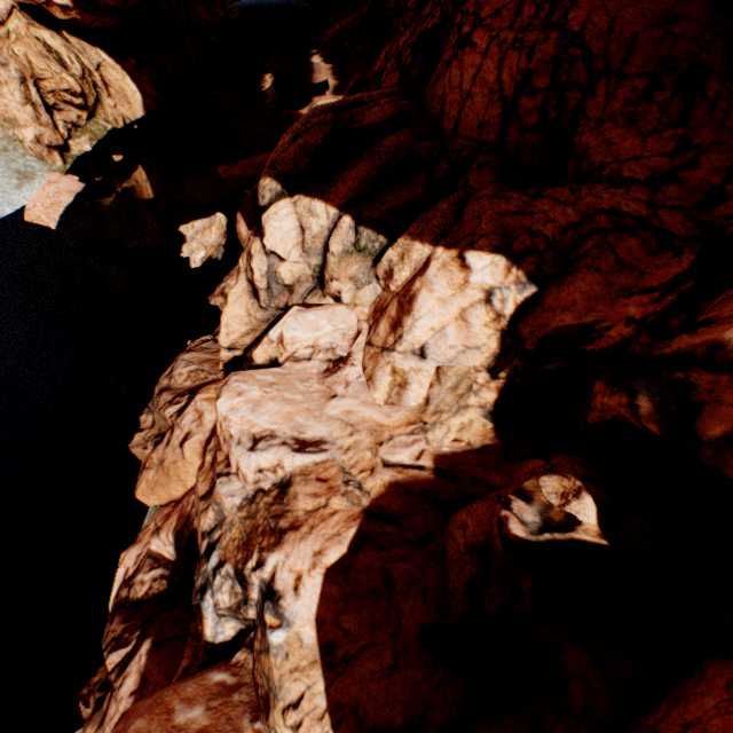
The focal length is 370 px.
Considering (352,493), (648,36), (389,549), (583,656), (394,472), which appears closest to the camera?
(583,656)

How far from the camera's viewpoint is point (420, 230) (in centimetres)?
665

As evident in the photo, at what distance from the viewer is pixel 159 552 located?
821 centimetres

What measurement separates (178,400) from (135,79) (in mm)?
22515

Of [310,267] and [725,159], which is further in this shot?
[310,267]

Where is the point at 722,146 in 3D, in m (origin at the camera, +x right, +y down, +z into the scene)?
(4.76, -2.95, 4.90)

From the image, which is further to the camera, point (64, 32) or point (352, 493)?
point (64, 32)

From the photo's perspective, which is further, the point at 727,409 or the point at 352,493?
the point at 352,493

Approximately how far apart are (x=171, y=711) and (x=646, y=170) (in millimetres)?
8893

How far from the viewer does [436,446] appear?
525 cm

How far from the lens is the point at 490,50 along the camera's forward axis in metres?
6.53

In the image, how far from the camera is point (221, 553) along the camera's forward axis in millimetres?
4715

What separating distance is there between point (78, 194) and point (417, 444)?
20.2 m

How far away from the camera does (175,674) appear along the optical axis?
5.55 metres

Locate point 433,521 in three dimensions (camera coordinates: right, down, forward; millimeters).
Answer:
(826, 1914, 4520)

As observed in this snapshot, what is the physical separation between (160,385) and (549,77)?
11.2 m

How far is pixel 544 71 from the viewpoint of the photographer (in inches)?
238

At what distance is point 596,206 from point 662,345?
2.62 meters

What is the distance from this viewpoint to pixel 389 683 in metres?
3.39

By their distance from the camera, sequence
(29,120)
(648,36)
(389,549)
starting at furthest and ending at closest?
1. (29,120)
2. (648,36)
3. (389,549)

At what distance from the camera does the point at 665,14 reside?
5.49 metres

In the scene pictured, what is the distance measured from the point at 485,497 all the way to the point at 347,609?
2040mm

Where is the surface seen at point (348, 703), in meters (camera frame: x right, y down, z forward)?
(-0.16, 3.10, 3.37)
